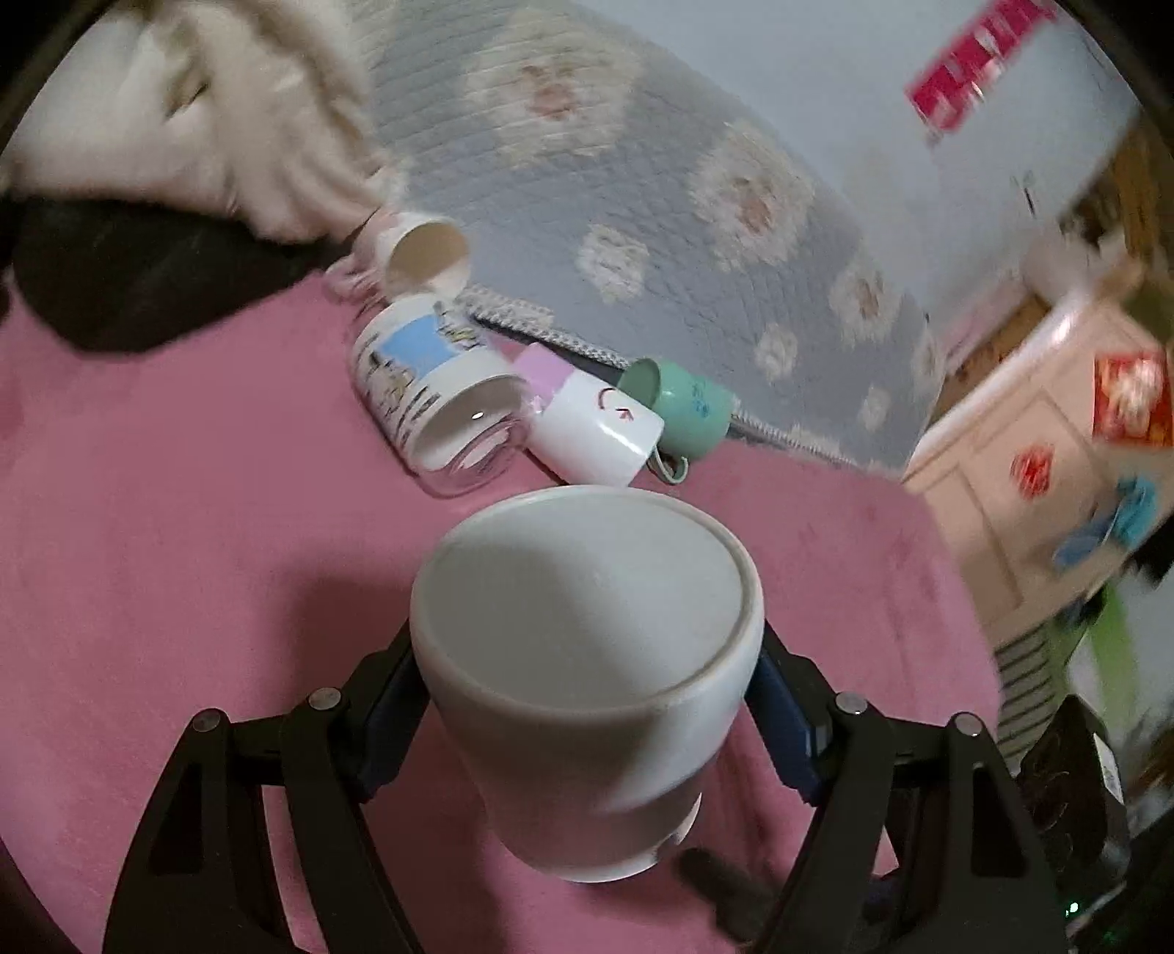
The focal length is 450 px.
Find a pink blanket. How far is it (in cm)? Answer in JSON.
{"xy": [213, 531], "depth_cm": 15.4}
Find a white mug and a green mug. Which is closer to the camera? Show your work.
White mug: pixel (588, 432), depth ≈ 28.4 cm
Green mug: pixel (695, 409), depth ≈ 40.1 cm
Comparison: 28.4 < 40.1
Closer: white mug
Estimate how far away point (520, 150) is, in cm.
38.0
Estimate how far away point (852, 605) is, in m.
0.465
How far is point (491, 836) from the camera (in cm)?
14.9
